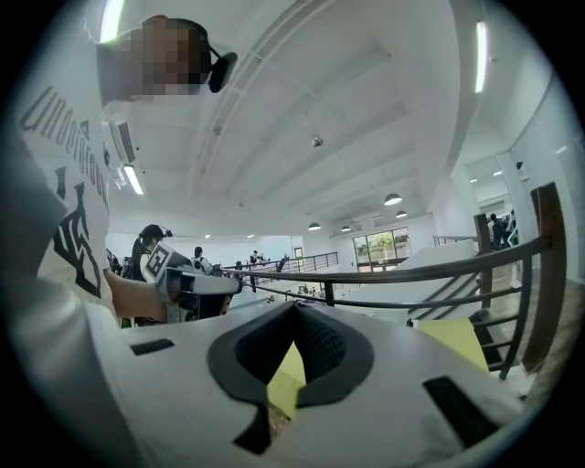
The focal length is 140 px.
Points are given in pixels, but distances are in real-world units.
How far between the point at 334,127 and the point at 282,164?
171.6 centimetres

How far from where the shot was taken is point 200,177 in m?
3.21

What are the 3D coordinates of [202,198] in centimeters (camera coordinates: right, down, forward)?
(-330.9, -115.3, 439.1)

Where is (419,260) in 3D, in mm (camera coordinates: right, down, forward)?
(1878, 456, 1623)

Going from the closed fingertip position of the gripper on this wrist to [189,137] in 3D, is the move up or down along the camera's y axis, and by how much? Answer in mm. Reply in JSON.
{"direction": "up", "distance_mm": 1999}

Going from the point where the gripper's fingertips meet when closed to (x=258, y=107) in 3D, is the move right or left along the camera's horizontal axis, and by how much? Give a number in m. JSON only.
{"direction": "left", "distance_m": 0.633}

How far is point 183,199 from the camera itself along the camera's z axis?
397.9cm

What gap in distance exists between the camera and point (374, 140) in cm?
289.9

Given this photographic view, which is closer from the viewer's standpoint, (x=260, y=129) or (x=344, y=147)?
(x=260, y=129)

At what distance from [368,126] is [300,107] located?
168.6 centimetres

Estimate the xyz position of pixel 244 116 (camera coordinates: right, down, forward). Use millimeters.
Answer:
(-930, -2149, 2072)

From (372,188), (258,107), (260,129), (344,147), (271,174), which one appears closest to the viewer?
(258,107)

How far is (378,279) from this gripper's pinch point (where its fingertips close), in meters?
0.94

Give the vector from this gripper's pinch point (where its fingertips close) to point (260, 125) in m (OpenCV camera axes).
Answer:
(-0.681, -2.186, 2.255)

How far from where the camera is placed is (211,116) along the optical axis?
1.72 meters

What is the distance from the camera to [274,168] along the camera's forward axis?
391.2 centimetres

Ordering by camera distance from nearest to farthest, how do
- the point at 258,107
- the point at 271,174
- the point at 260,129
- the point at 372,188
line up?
the point at 258,107, the point at 260,129, the point at 271,174, the point at 372,188

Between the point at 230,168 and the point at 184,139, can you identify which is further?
the point at 230,168

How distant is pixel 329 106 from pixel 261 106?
4.149 feet

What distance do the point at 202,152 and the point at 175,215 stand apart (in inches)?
110.12

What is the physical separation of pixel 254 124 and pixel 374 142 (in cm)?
298.7

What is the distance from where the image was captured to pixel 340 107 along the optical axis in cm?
206.3

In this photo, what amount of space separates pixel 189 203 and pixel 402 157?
283.00 inches

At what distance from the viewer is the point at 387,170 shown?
159.54 inches

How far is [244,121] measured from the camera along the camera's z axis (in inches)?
85.74

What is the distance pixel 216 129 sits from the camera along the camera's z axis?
202.3 centimetres
